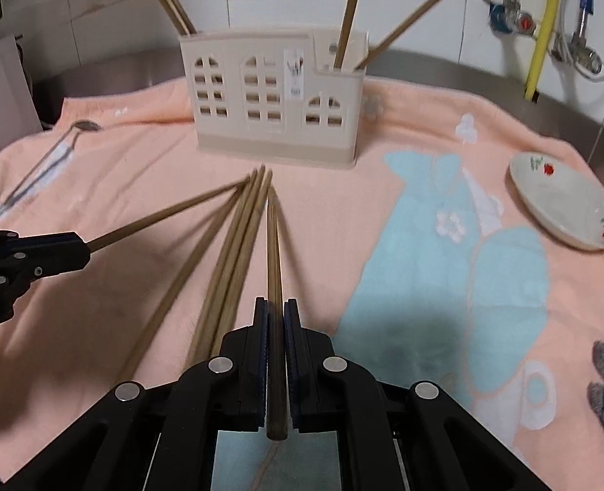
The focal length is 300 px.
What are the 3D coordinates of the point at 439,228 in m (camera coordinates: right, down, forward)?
(0.127, -0.014, 0.255)

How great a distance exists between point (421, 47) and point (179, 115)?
360mm

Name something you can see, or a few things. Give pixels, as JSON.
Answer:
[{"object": "white floral dish", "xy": [563, 208]}]

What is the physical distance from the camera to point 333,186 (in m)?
0.291

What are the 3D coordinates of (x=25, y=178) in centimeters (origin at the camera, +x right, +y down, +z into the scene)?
(-40.2, -9.4, 28.9)

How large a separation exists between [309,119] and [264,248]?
5.62 inches

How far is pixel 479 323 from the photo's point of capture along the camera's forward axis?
185 mm

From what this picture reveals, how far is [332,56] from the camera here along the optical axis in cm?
27.6

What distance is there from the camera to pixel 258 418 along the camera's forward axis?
67mm

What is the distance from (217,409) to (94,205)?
28.9cm

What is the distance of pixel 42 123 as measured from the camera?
42.1 cm

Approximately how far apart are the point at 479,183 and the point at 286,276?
10.47 inches

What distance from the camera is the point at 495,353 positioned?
0.168 metres

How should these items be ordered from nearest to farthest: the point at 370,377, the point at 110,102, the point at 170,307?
the point at 370,377
the point at 170,307
the point at 110,102

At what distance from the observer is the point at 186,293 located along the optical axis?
0.198m

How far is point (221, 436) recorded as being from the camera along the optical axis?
0.443ft

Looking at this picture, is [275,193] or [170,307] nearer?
[170,307]

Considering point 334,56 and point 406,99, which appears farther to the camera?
point 406,99
